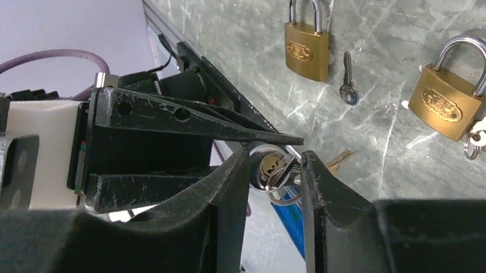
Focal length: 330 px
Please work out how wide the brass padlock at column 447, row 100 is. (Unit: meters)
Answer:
roughly 0.036 m
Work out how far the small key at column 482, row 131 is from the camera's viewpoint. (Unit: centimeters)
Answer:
roughly 18.2 cm
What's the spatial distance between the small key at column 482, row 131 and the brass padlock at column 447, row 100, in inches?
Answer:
roughly 1.0 in
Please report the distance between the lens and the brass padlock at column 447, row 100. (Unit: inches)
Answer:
roughly 7.2 in
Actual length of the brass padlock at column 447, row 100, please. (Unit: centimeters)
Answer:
roughly 5.7 cm
